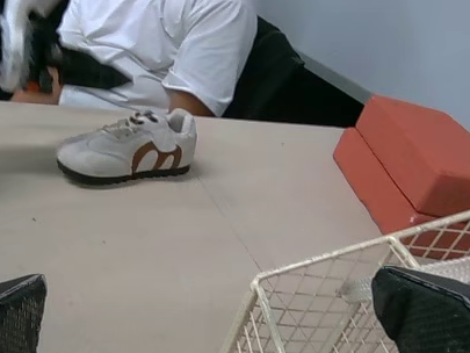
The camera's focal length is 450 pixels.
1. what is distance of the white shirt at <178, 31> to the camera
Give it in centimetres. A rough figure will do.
About 83 centimetres
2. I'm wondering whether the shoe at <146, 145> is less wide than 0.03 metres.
No
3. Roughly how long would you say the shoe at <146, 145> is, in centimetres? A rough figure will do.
About 15 centimetres
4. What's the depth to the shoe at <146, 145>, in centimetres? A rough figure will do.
About 46 centimetres
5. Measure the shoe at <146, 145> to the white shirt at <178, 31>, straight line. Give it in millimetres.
About 473 millimetres
